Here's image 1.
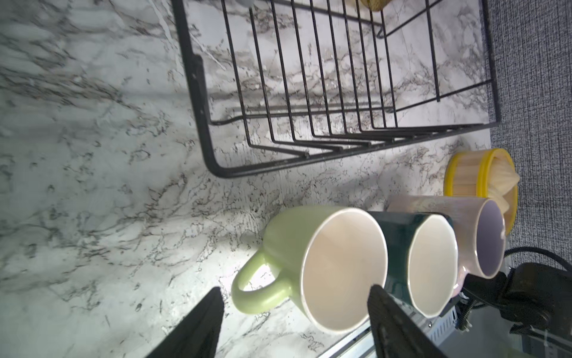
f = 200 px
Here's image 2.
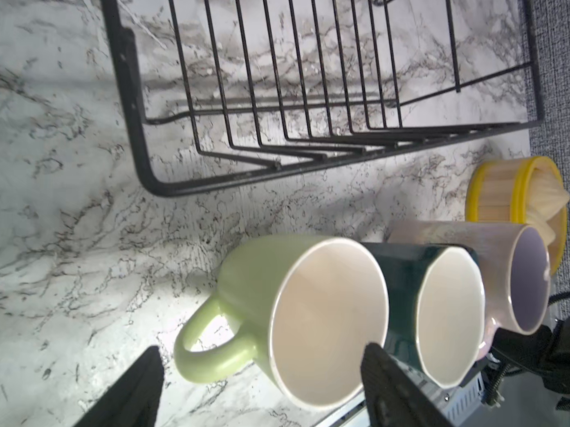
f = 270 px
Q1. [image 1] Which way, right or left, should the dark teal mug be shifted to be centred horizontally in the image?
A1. Left.

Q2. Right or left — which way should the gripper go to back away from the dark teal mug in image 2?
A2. Left.

